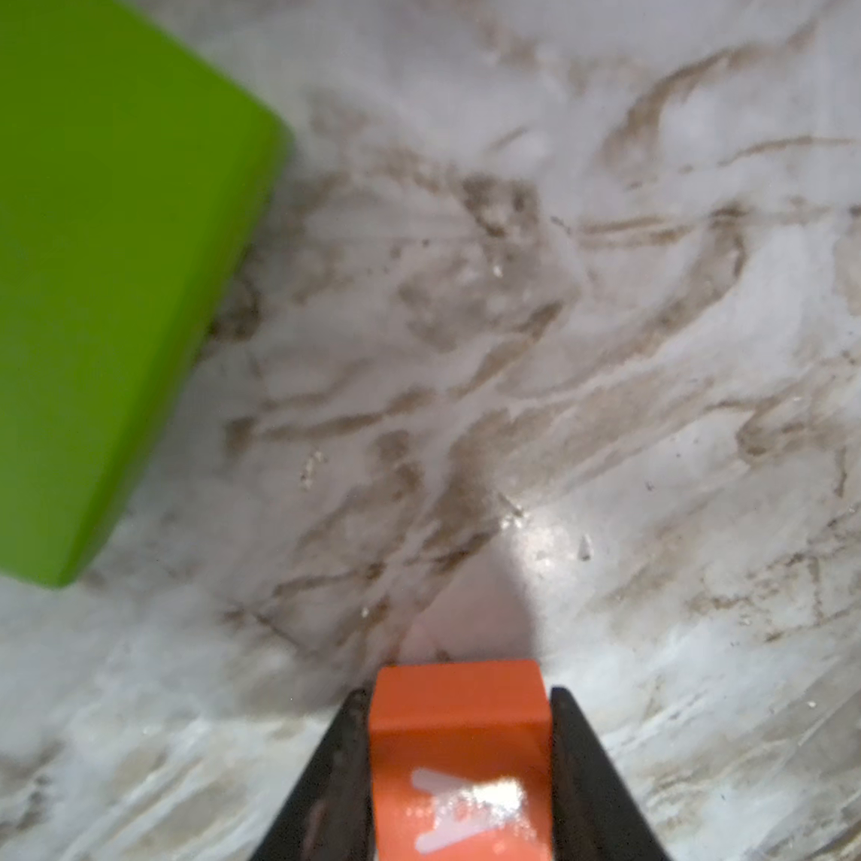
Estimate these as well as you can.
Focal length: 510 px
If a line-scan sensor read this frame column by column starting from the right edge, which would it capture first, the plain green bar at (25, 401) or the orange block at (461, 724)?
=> the orange block
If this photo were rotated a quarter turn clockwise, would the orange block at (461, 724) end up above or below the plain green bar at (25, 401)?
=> below
